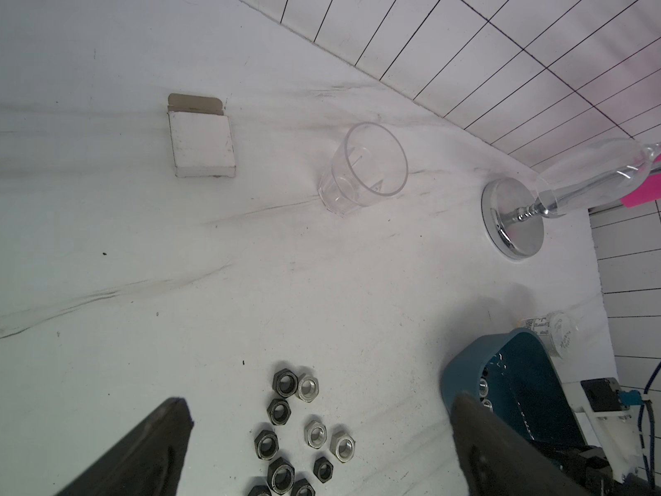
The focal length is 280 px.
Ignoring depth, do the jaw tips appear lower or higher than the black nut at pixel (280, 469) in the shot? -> In the shot, the jaw tips appear higher than the black nut at pixel (280, 469).
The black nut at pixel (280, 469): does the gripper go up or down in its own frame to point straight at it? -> In the end effector's frame, the vertical direction toward the black nut at pixel (280, 469) is down.
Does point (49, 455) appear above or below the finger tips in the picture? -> Point (49, 455) appears below the finger tips in the picture.
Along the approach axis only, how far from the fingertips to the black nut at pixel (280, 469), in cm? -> Counting only the direction the gripper points, the black nut at pixel (280, 469) is ahead of the jaw tips by 8.7cm.
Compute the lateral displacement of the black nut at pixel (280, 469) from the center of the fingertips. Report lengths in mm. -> I need to move sideways to line up with the black nut at pixel (280, 469), and the move is 28mm to the left.
